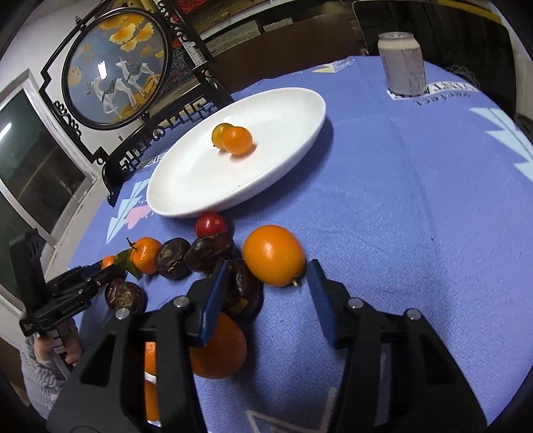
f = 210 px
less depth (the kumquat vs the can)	The kumquat
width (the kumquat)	0.041 m
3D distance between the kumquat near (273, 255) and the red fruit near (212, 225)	0.068 m
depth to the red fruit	0.160 m
